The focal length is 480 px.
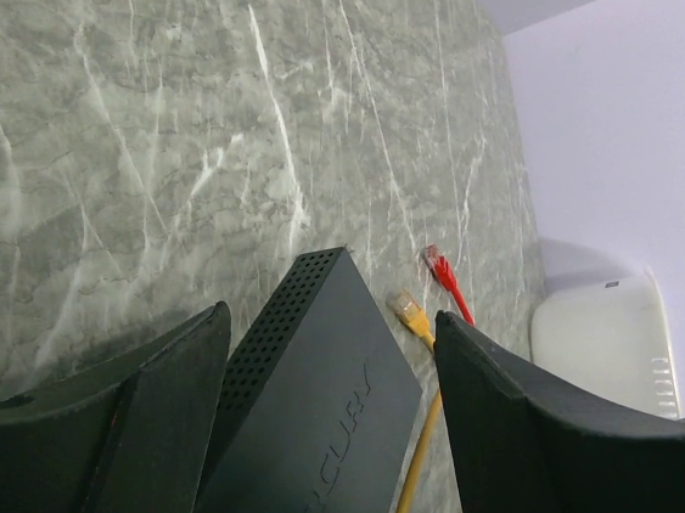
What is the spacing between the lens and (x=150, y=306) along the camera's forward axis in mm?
153

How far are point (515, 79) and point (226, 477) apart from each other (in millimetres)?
805

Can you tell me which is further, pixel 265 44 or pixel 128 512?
pixel 265 44

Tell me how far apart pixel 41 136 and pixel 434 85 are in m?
0.36

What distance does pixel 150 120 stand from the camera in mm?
163

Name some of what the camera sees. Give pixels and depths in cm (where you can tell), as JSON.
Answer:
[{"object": "yellow plug", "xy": [406, 311], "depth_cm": 29.1}, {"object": "yellow cable", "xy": [419, 454]}, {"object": "switch", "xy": [315, 417], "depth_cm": 17.4}]

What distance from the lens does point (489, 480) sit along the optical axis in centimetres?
9.2

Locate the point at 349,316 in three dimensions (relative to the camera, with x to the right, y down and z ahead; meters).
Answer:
(0.003, 0.026, 0.204)

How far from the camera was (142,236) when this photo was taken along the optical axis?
15.4cm

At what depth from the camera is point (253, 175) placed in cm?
20.4

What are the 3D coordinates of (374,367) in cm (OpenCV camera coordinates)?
(1.4, 5.1, 21.6)

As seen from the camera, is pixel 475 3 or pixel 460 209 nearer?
pixel 460 209

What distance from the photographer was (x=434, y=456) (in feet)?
1.03

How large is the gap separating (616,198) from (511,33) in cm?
31.8

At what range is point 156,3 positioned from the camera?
17.3 centimetres

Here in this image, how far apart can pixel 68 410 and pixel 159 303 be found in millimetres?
89

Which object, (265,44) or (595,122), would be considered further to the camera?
(595,122)

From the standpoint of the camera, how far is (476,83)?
0.56 m
